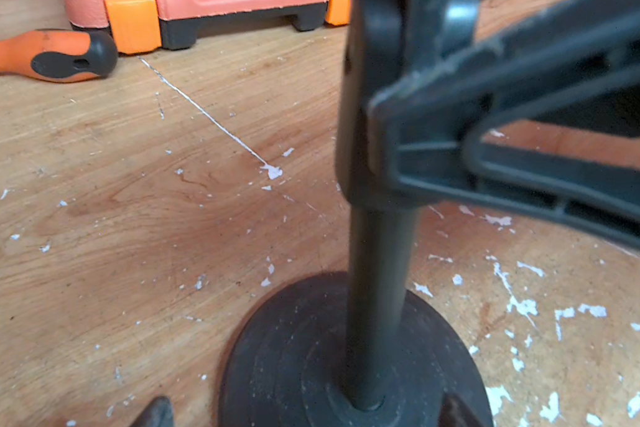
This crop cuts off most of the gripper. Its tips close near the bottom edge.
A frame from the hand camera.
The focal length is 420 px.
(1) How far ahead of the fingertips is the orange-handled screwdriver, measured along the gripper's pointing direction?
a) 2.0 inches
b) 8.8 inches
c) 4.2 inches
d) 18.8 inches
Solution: b
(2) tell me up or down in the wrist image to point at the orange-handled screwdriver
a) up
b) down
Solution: a
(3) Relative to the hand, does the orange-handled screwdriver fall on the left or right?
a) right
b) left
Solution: b
